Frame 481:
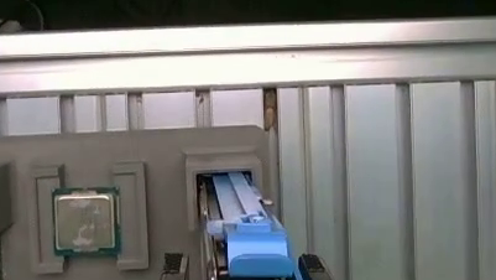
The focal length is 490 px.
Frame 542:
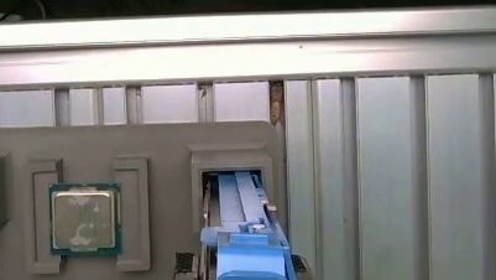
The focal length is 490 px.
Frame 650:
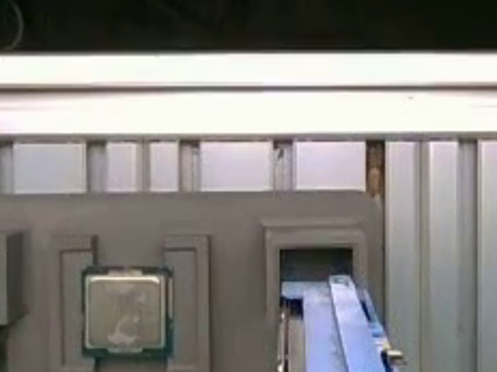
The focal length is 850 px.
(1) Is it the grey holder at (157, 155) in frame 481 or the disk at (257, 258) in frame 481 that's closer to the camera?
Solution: The disk, it seems.
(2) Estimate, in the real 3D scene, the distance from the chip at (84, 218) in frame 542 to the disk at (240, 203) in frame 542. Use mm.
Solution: My estimate is 104mm.
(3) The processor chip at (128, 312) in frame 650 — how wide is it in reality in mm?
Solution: Probably around 36mm.
